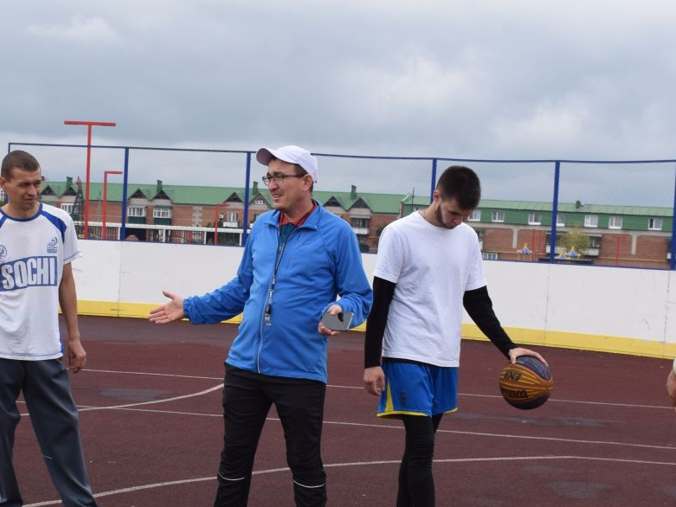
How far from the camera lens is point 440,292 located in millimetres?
6426

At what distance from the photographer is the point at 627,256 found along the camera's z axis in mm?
22007

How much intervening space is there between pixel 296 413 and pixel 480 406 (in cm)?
739

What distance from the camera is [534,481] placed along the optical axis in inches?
350

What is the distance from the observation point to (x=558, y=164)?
77.6 feet

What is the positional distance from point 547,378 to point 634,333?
14.8m

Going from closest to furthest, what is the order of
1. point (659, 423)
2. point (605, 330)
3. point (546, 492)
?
point (546, 492), point (659, 423), point (605, 330)

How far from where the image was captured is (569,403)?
1402 cm

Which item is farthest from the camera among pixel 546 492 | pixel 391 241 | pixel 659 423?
pixel 659 423

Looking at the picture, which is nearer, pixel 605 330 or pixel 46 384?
pixel 46 384

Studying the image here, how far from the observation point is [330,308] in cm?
594

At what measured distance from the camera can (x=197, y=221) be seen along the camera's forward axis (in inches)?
1010

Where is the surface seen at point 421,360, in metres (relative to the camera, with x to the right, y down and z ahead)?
(0.42, 0.55, 6.31)

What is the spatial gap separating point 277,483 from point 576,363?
37.9ft

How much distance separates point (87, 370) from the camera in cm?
1440

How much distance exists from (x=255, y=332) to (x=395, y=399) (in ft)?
2.81

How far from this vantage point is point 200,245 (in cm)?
2462

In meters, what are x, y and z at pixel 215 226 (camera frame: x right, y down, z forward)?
(-2.50, -0.55, 25.07)

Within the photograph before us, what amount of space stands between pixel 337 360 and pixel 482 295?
1072 cm

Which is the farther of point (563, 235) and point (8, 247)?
point (563, 235)

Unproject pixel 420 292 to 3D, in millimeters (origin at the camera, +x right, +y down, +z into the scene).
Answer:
(417, 206, 6398)

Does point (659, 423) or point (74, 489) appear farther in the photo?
point (659, 423)

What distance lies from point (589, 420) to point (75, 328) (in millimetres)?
7276
